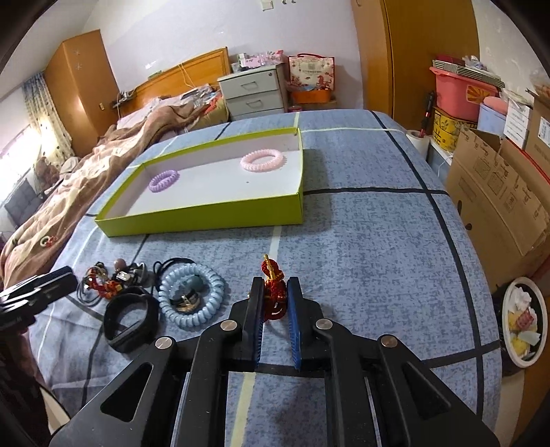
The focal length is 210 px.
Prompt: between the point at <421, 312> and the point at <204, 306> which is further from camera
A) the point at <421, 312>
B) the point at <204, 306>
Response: B

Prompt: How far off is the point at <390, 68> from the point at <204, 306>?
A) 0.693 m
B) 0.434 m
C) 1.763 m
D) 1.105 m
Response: D

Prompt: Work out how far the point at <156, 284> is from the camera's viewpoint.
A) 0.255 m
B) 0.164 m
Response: B

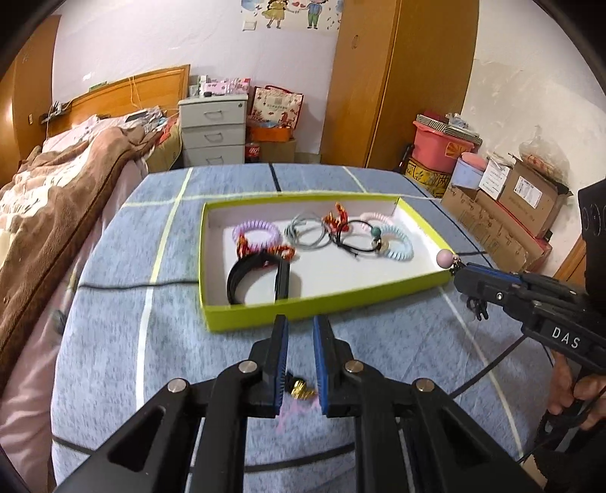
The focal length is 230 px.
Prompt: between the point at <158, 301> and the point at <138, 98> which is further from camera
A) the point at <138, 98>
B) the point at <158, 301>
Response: A

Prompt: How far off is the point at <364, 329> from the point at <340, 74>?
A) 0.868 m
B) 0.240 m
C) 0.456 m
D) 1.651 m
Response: D

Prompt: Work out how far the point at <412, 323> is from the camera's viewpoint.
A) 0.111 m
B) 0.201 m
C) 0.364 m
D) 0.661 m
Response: B

